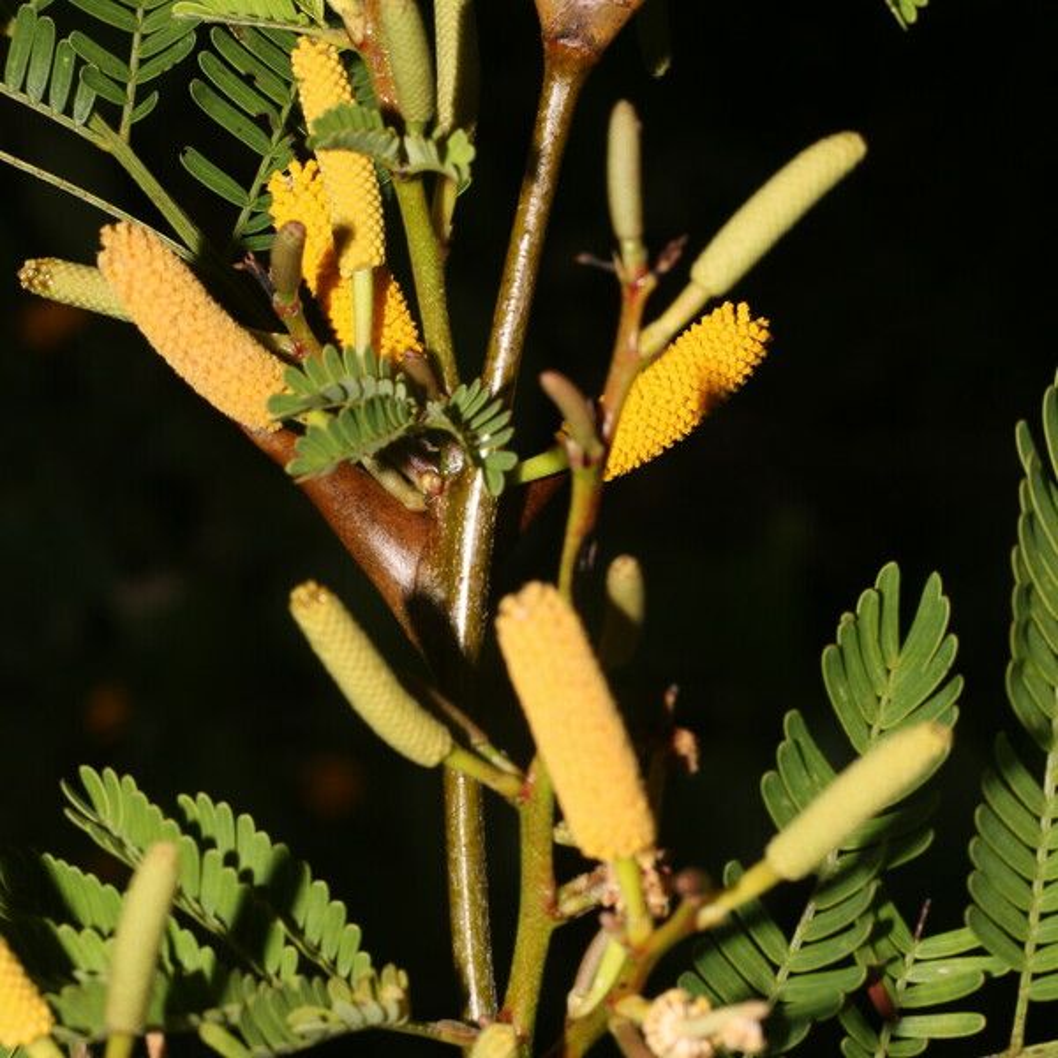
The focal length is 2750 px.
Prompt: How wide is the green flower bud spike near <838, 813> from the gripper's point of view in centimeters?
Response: Approx. 0.5 centimetres

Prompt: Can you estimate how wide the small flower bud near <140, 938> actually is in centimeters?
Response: Approx. 0.4 centimetres

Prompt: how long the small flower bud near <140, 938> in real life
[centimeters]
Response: Approx. 1.8 centimetres

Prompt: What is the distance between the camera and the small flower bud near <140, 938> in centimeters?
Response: Approx. 25.2 centimetres

